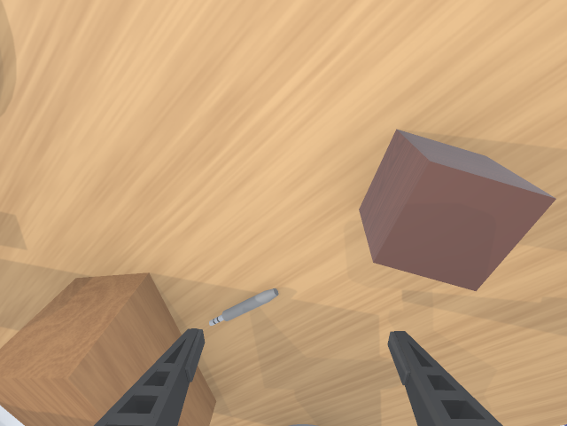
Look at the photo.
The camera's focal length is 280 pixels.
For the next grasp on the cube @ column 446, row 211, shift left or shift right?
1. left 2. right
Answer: 2
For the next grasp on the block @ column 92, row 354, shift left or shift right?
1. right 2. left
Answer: 2
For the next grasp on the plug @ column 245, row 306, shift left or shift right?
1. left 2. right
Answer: 1
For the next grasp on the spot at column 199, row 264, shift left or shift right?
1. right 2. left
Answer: 2
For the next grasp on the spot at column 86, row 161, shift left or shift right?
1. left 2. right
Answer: 1
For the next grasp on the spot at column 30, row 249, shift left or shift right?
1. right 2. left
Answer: 2
